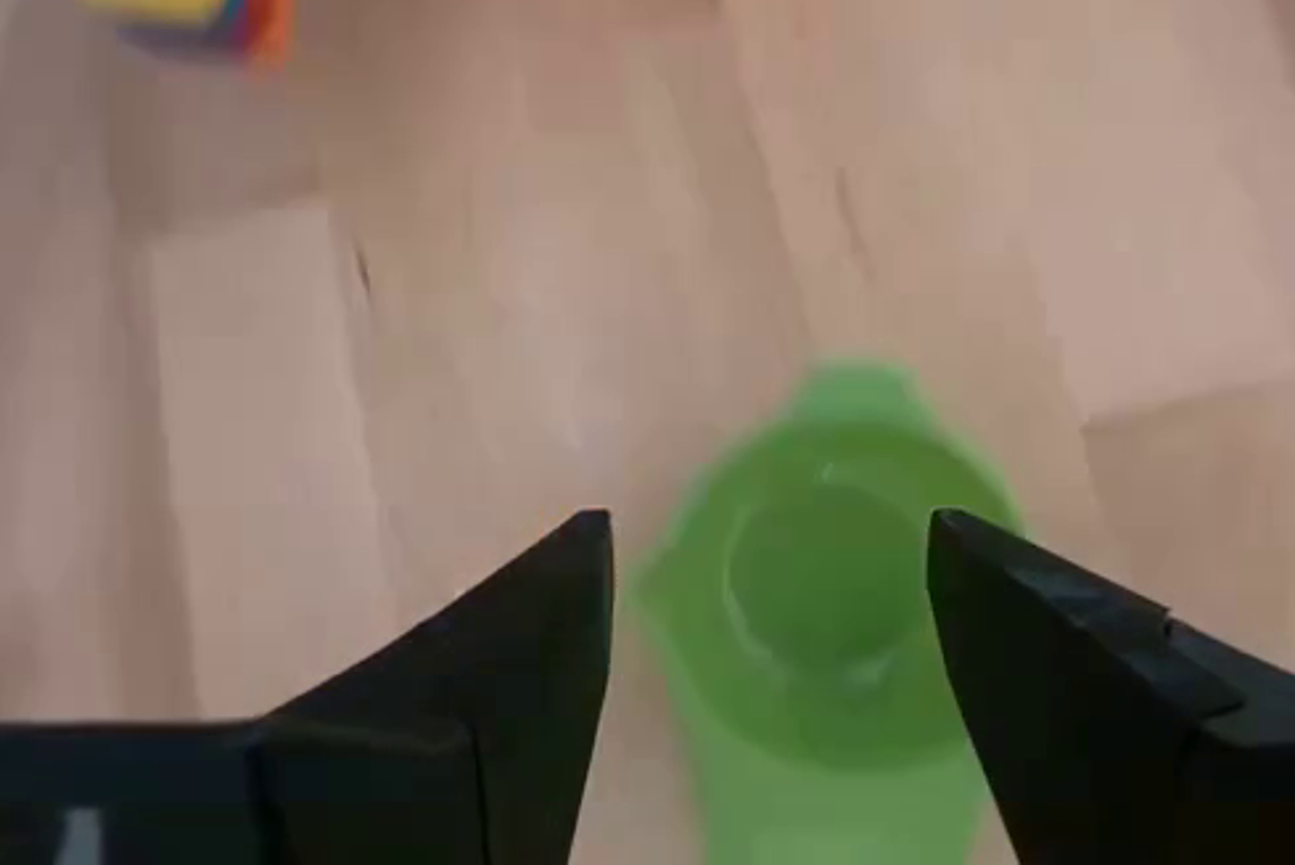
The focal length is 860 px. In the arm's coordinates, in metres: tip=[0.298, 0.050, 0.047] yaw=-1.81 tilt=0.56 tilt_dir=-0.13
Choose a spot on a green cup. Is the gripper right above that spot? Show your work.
Green cup: at (828, 588)
Going straight down, the gripper lands at: (778, 548)
Gap right in the picture ~ 0.008 m
Gap up in the picture ~ -0.006 m
Picture right, in the arm's axes = (cos(yaw), sin(yaw)) = (cos(-1.81), sin(-1.81)) = (-0.237, -0.972)
Picture up, in the arm's axes = (-sin(yaw), cos(yaw)) = (0.972, -0.237)
Move = gap right * picture right + gap up * picture up = 0.008 * (-0.237, -0.972) + (-0.006) * (0.972, -0.237) = (-0.008, -0.006) m
New position = tip + move = (0.298, 0.050) + (-0.008, -0.006) = (0.290, 0.044) m
Length of the move = sqrt((-0.008)**2 + (-0.006)**2) = 0.010 m
Lined up (within 0.02 m)? 0.010 < 0.02, so yes
